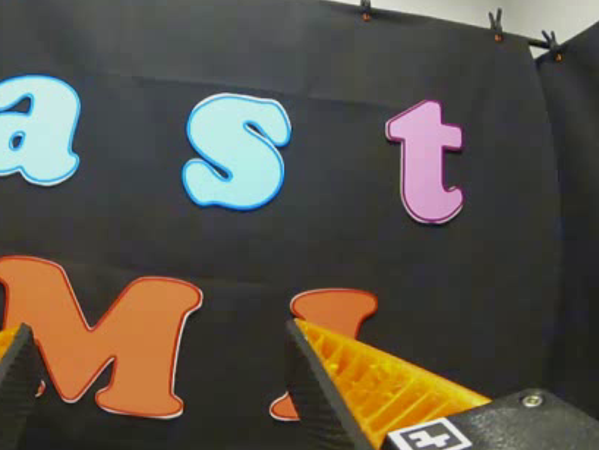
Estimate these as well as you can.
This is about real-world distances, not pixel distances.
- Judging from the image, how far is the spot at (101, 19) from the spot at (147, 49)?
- About 12.7 cm
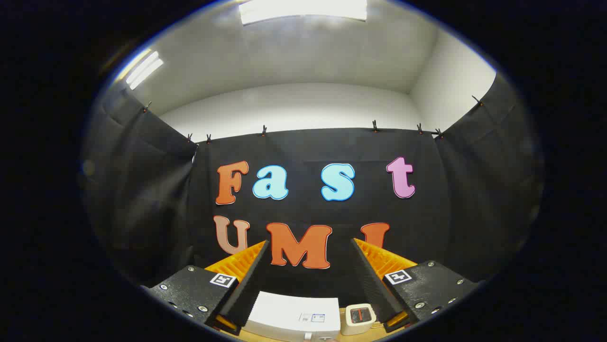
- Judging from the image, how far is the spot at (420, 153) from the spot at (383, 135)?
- About 28.1 cm
